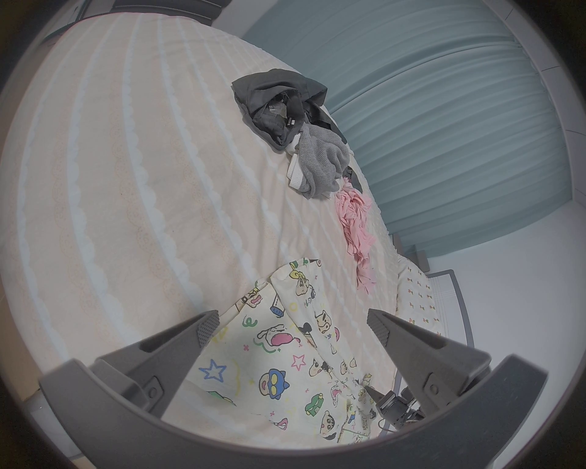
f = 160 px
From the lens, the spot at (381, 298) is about 57.2 cm away.
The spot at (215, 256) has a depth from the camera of 17.4 cm.
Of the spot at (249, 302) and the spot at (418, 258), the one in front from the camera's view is the spot at (249, 302).
